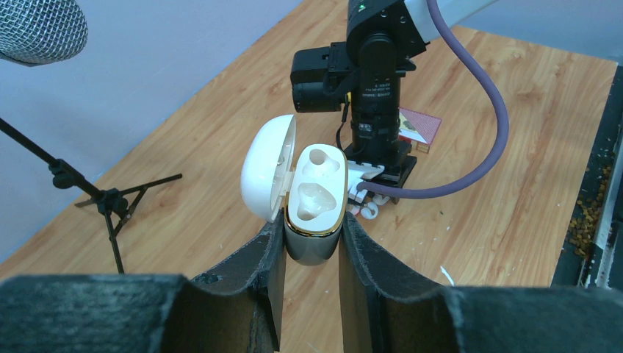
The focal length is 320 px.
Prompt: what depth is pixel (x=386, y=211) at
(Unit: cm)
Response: I'd estimate 48 cm.

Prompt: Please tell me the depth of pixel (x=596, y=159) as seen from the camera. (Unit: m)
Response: Maybe 0.50 m.

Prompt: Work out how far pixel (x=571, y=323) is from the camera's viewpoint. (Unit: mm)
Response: About 32 mm.

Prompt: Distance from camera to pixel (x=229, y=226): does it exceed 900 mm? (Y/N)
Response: N

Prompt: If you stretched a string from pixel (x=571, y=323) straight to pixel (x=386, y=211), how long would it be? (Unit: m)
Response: ~0.46 m

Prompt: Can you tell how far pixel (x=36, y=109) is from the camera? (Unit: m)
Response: Roughly 0.46 m.

